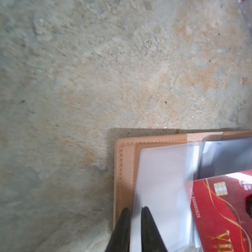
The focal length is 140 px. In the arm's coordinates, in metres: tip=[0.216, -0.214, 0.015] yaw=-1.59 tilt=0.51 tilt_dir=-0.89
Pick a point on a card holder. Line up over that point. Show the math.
Card holder: at (126, 148)
Going straight down, the gripper lands at: (127, 205)
Error right in the picture ~ -0.003 m
Error up in the picture ~ 0.042 m
Picture right, in the arm's axes = (cos(yaw), sin(yaw)) = (cos(-1.59), sin(-1.59)) = (-0.019, -1.000)
Picture up, in the arm's axes = (-sin(yaw), cos(yaw)) = (1.000, -0.019)
Move = error right * picture right + error up * picture up = -0.003 * (-0.019, -1.000) + 0.042 * (1.000, -0.019) = (0.042, 0.002) m
New position = tip + move = (0.216, -0.214) + (0.042, 0.002) = (0.258, -0.212) m
Distance to move = sqrt(0.042**2 + 0.002**2) = 0.042 m
Lined up before moving (within 0.02 m)? 0.042 >= 0.02, so no
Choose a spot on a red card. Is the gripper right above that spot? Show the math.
Red card: at (224, 209)
Going straight down, the gripper lands at: (127, 205)
Error right in the picture ~ 0.076 m
Error up in the picture ~ -0.010 m
Picture right, in the arm's axes = (cos(yaw), sin(yaw)) = (cos(-1.59), sin(-1.59)) = (-0.019, -1.000)
Picture up, in the arm's axes = (-sin(yaw), cos(yaw)) = (1.000, -0.019)
Move = error right * picture right + error up * picture up = 0.076 * (-0.019, -1.000) + (-0.010) * (1.000, -0.019) = (-0.011, -0.076) m
New position = tip + move = (0.216, -0.214) + (-0.011, -0.076) = (0.205, -0.290) m
Distance to move = sqrt((-0.011)**2 + (-0.076)**2) = 0.077 m
Lined up (within 0.02 m)? 0.077 >= 0.02, so no
